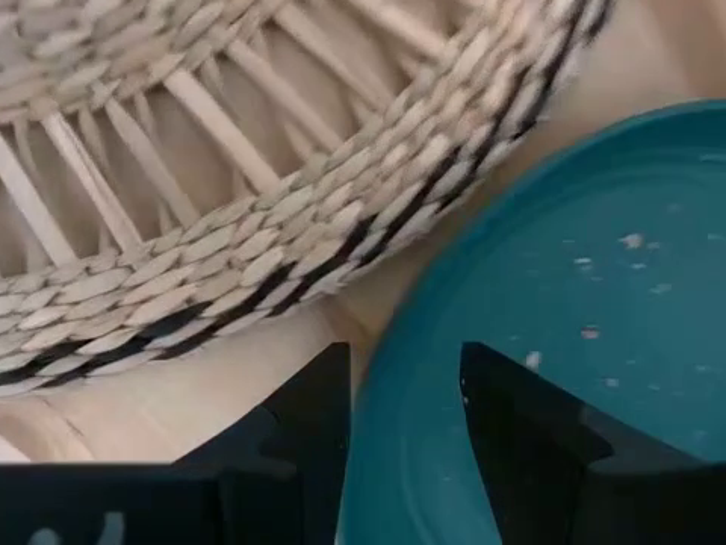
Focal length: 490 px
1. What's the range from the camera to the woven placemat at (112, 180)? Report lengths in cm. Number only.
11.3
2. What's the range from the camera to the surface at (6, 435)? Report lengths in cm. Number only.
12.4
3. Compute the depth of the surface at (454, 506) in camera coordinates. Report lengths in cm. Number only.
15.1
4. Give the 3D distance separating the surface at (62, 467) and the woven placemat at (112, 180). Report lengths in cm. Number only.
9.2
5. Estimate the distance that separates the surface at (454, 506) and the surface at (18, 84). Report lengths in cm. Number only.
15.8
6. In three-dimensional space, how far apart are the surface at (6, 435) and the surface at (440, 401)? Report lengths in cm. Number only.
11.5
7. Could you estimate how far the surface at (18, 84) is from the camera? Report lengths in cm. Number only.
10.4
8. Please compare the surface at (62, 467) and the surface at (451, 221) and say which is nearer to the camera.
surface at (62, 467)
